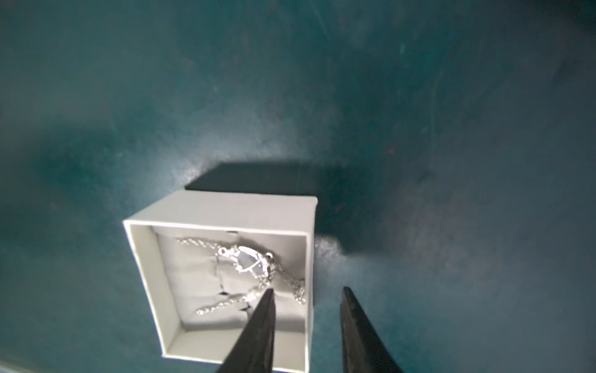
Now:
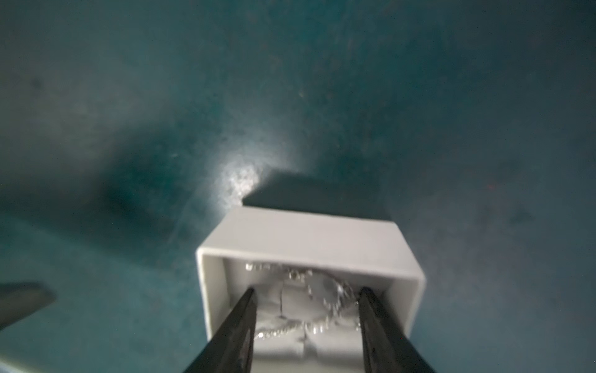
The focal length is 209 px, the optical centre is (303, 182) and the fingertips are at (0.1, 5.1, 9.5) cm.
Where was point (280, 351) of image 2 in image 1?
[226, 319]
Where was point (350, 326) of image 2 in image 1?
[287, 297]
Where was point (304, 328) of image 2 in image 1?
[244, 299]
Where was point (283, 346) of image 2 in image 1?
[228, 316]
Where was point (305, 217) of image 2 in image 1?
[232, 196]
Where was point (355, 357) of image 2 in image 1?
[295, 322]
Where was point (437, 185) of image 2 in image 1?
[348, 156]
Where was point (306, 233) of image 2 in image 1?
[230, 208]
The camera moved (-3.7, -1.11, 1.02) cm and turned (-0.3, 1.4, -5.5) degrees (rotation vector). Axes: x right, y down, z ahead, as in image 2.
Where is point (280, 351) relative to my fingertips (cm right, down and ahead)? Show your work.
Match in image 1: (226, 319)
Lens distortion: small
With the camera's turn undone = (226, 319) rotated by (0.3, -1.4, 5.5) degrees = (208, 311)
Shift in x = 208 - 280 = -72 px
Pixels from centre = 208 - 303 = -95 px
Depth = (focal length · move right - pixels from centre · move ahead) / shift = (209 · (-3.7) - (-95) · 1.02) / (-72) = (-773.3 - (-96.9)) / (-72) = -676.4 / (-72) = 9.4 cm
Right of the camera ≈ -1.0 cm
Down from the camera ≈ 7.1 cm
From the fingertips = (right, down, depth) - fingertips = (-1.0, 7.1, 9.4) - (0.1, 5.1, 9.5) = (-1.1, 2.0, -0.1) cm
Between the fingers? maybe
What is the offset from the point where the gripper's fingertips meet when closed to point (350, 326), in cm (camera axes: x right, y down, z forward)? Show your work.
Match in image 1: (287, 297)
Lens distortion: small
With the camera's turn undone = (287, 297) rotated by (0.3, -1.4, 5.5) degrees = (271, 294)
Shift in x = 271 - 350 = -79 px
Pixels from centre = 271 - 303 = -32 px
Depth = (focal length · move right - pixels from centre · move ahead) / shift = (209 · (-3.7) - (-32) · 1.02) / (-79) = (-773.3 - (-32.64)) / (-79) = -740.66 / (-79) = 9.4 cm
Right of the camera ≈ 2.1 cm
Down from the camera ≈ 6.0 cm
From the fingertips = (right, down, depth) - fingertips = (2.1, 6.0, 9.4) - (0.1, 5.1, 9.5) = (2.0, 0.9, -0.1) cm
Between the fingers? maybe
